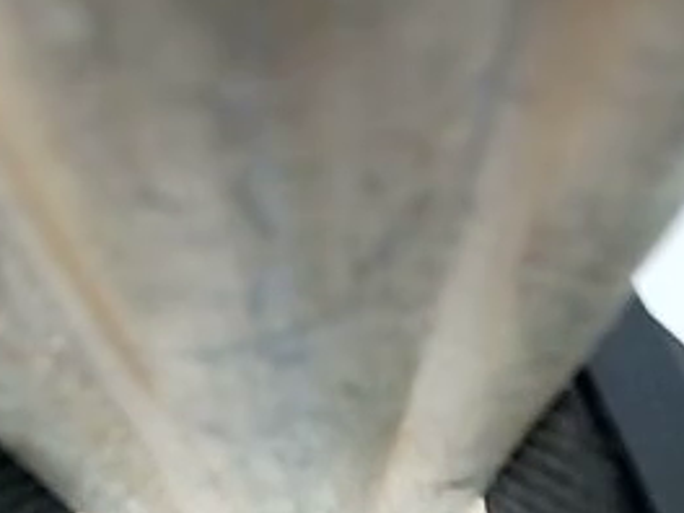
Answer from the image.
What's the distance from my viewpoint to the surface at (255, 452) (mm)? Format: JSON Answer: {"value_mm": 65}
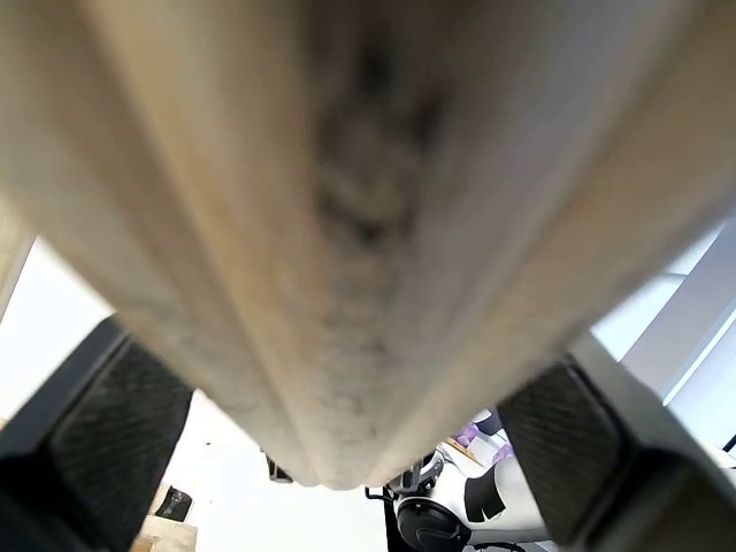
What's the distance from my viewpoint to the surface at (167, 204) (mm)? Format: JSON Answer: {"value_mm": 37}
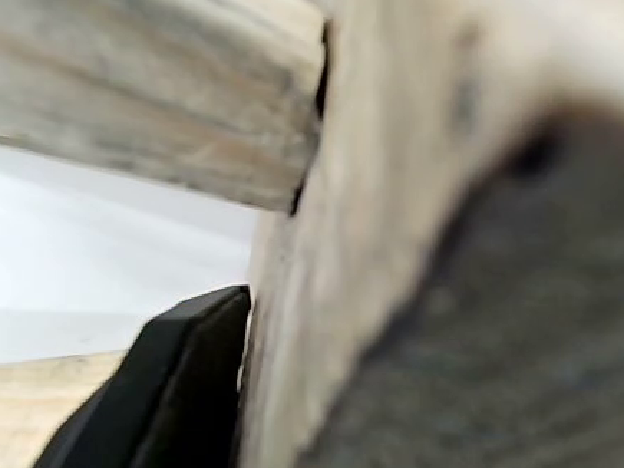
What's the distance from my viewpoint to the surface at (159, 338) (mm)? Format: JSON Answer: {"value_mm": 68}
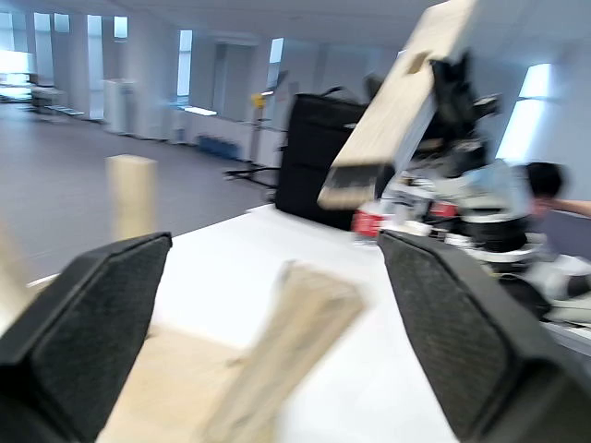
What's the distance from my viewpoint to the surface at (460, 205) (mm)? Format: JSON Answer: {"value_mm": 350}
